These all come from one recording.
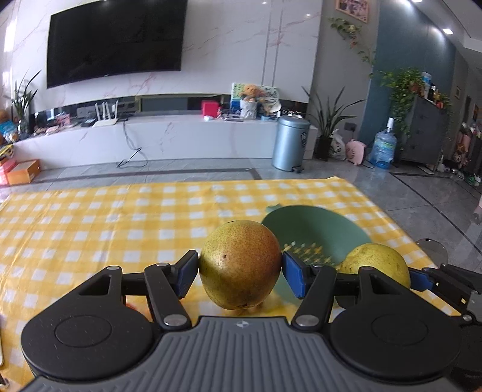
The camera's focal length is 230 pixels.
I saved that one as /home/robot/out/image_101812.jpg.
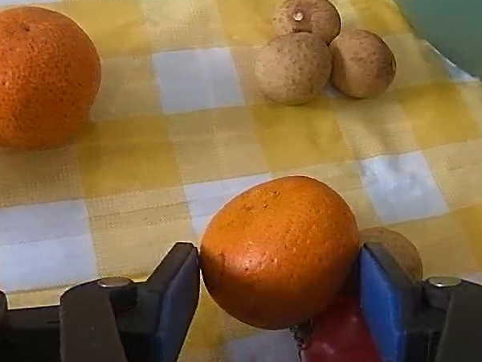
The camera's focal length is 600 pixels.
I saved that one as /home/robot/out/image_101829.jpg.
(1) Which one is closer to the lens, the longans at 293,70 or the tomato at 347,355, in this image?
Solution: tomato
